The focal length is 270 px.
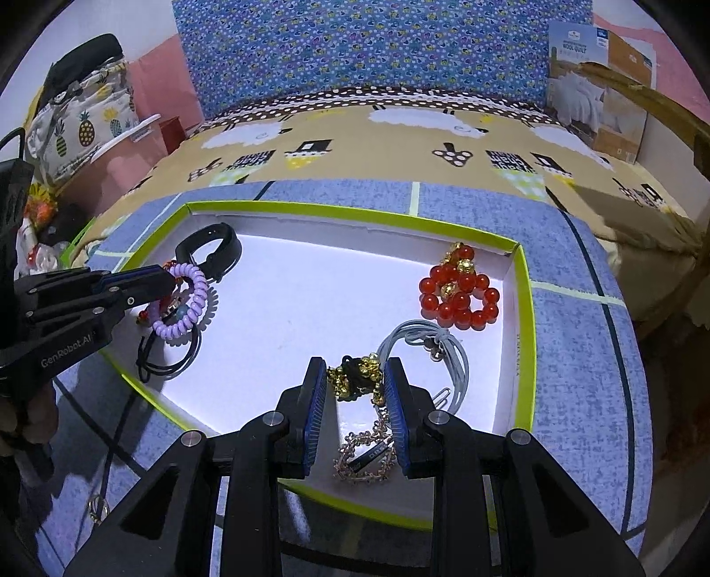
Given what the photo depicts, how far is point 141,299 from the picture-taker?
0.133 metres

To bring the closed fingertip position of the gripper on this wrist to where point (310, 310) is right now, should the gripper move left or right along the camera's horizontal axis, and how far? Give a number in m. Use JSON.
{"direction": "left", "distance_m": 0.026}

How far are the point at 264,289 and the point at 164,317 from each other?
0.075m

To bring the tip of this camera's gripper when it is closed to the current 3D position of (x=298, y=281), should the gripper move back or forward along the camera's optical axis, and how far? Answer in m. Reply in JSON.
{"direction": "forward", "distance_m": 0.048}

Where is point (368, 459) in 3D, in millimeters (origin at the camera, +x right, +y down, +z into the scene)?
(7, 70, 103)

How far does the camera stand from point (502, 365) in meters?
0.124

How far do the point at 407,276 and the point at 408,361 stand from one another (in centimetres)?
5.9

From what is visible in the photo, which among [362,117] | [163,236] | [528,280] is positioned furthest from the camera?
[362,117]

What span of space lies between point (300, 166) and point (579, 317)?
481 millimetres

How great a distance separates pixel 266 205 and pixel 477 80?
1.219 metres

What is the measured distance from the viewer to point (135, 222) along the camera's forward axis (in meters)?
0.287

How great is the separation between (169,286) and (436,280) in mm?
171

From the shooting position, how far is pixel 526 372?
0.097 metres

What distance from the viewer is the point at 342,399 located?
12.6 centimetres

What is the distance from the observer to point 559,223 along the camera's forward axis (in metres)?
0.194

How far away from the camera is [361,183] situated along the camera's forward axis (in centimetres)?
24.8

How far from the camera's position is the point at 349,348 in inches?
5.63

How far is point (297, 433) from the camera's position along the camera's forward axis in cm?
7.0

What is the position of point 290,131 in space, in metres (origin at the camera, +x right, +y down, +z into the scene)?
(-0.171, -0.456, 0.636)

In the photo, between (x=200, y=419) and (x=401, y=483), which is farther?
(x=200, y=419)

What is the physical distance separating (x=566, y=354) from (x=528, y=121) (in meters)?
1.044

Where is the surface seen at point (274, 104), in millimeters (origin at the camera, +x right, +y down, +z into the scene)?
(-347, -847, 941)

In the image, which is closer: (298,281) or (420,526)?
(420,526)

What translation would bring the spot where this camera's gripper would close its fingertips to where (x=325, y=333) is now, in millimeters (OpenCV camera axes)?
(-16, -17, 21)

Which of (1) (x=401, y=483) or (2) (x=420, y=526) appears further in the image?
(1) (x=401, y=483)

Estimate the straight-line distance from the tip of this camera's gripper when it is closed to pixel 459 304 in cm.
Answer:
6.5

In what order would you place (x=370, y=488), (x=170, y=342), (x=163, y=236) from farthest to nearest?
(x=163, y=236)
(x=170, y=342)
(x=370, y=488)
